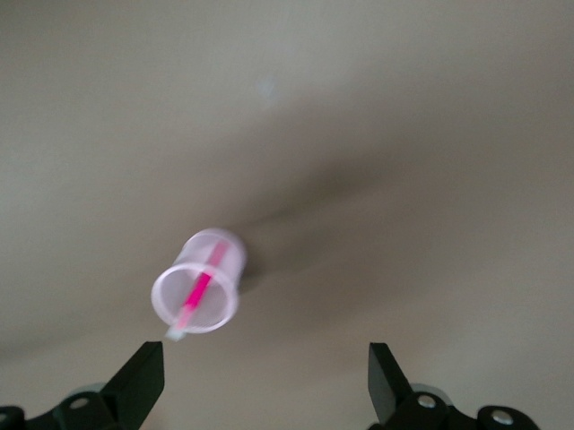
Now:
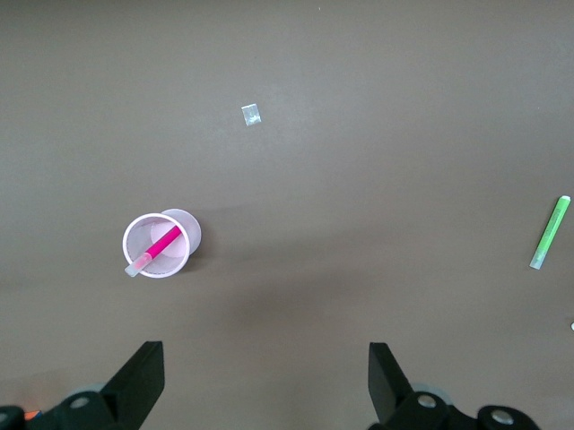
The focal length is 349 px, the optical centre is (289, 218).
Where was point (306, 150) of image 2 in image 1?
[355, 119]
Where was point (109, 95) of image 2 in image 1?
[79, 111]
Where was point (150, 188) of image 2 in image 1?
[169, 213]
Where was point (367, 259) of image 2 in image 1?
[458, 237]
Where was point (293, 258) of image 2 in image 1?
[363, 255]
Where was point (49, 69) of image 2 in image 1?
out of view
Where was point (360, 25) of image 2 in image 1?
out of view
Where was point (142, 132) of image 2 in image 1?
[135, 148]
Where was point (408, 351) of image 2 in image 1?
[520, 327]
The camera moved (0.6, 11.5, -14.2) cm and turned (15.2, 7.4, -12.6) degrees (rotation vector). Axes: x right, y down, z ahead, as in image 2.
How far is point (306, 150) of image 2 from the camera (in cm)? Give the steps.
Same point in image 1: (355, 119)
Lens distortion: small
With the camera's turn undone = (355, 119) rotated by (-15.2, -7.4, 12.6) degrees = (317, 225)
Shift in y = 225 - 150 = 75 px
Pixels from centre = 225 - 218 = 7 px
Depth = (focal length * move down - pixels from centre * move ahead) / shift = (349 * 11.5 - 7 * (-14.2)) / 75 = (4013.5 - (-99.4)) / 75 = 4112.9 / 75 = 54.8 cm
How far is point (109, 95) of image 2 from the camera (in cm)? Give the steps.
Same point in image 1: (79, 111)
Lens distortion: small
With the camera's turn undone = (79, 111) rotated by (-15.2, -7.4, 12.6) degrees = (49, 153)
Shift in x = 49 - 109 = -60 px
Pixels from centre = 49 - 289 = -240 px
Depth = (focal length * move right - pixels from centre * move ahead) / shift = (349 * 0.6 - (-240) * (-14.2)) / (-60) = (209.4 - 3408) / (-60) = -3198.6 / (-60) = 53.3 cm
